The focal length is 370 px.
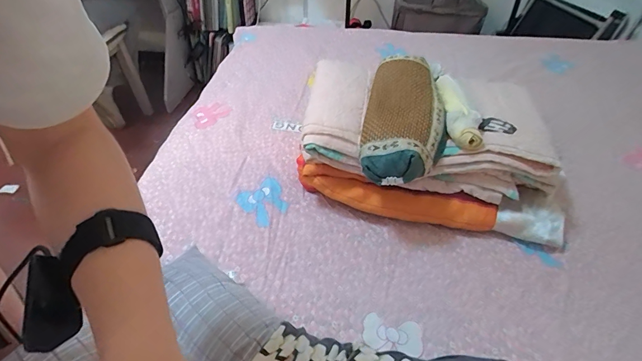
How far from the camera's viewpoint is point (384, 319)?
0.61 metres

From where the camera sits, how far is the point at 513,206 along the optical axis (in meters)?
0.70

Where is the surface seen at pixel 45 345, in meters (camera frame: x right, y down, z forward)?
(-0.189, 0.113, 0.256)

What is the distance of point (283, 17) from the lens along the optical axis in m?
1.92

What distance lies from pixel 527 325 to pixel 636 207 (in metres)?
0.38

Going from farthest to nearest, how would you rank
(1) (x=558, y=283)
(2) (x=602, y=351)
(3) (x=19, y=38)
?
(1) (x=558, y=283), (2) (x=602, y=351), (3) (x=19, y=38)

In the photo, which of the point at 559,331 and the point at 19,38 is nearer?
the point at 19,38

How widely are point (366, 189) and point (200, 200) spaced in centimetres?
35.1

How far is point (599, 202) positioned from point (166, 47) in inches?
73.95

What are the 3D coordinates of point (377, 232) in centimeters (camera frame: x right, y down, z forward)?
(11.1, 10.4, 73.7)

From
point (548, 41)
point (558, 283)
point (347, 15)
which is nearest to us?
point (558, 283)

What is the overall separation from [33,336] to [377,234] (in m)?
0.57

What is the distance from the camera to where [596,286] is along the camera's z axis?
62.9 cm

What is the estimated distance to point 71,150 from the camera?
0.920 feet

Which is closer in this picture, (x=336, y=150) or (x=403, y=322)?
(x=403, y=322)

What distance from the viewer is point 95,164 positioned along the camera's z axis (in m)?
0.29

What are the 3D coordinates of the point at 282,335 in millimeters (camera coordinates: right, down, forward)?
(-46, 185, 446)

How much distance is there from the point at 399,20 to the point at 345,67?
891 mm

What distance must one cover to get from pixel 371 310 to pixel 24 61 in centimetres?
56.2

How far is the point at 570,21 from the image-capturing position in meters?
1.51

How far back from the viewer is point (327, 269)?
0.68 m

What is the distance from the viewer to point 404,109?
69.9 cm
